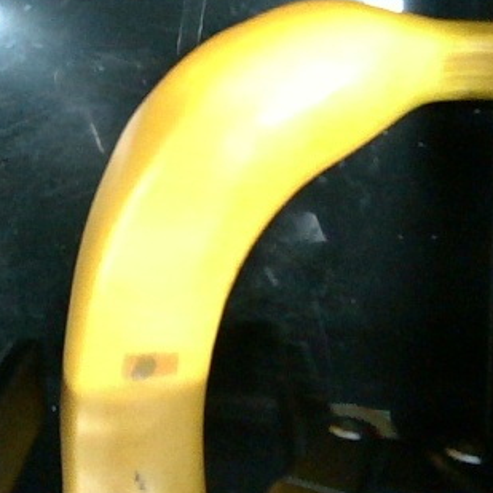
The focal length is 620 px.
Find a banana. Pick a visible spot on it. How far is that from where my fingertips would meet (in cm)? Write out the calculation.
Where the fingertips would meet: pixel (157, 395), depth ≈ 16.4 cm
Banana: pixel (208, 187), depth ≈ 12.3 cm
Ahead = object depth - fingertip depth = 12.3 - 16.4 = -4.1 cm
Right of the fingertips ≈ 1.3 cm
Down from the fingertips ≈ -5.7 cm
Total distance = √(ahead² + right² + down²) = √((-4.1)² + 1.3² + (-5.7)²) = 7.1 cm
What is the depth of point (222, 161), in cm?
12.3
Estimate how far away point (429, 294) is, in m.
0.166
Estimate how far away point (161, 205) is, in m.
0.123
